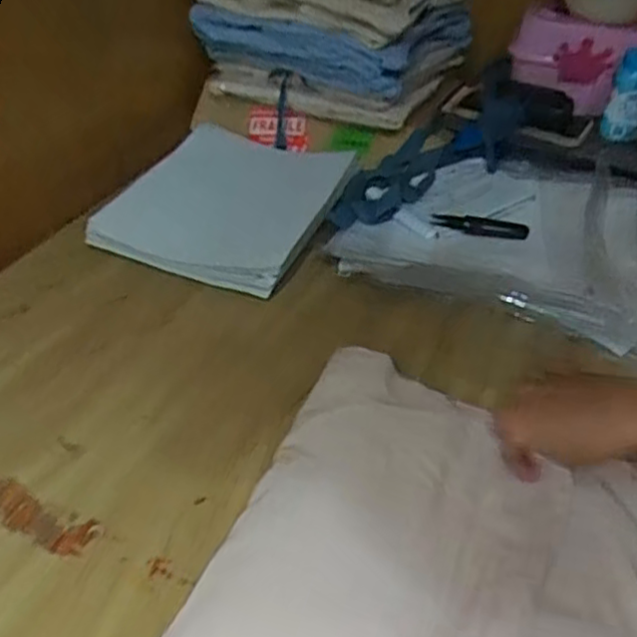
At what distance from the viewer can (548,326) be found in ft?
1.995

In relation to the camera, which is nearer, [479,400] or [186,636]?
[186,636]

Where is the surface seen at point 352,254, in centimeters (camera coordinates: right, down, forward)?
(3.3, -6.2, 66.2)

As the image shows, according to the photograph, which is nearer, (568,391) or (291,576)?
(291,576)

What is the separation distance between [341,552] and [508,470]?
0.512 feet

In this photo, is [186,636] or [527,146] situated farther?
[527,146]

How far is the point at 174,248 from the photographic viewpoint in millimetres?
831

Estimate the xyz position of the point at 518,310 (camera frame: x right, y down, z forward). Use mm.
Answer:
(180, -7, 616)

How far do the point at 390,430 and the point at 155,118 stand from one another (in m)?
0.548

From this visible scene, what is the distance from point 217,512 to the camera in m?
0.473

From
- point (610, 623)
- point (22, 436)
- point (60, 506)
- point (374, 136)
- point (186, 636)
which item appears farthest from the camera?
point (374, 136)

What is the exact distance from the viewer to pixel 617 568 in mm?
450

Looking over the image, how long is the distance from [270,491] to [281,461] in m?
0.029

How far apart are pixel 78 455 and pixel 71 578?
0.097 m

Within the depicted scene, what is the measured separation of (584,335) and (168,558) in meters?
0.394

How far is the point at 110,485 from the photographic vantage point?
18.81 inches

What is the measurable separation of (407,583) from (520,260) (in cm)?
36.1

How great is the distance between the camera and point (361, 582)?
15.63 inches

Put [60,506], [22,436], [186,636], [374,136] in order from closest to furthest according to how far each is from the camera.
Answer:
[186,636], [60,506], [22,436], [374,136]

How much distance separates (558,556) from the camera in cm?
44.8

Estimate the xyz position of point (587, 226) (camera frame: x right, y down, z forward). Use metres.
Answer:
(0.268, -0.091, 0.681)

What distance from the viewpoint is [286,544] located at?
1.325 ft

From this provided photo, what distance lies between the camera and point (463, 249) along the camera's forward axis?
0.691 meters
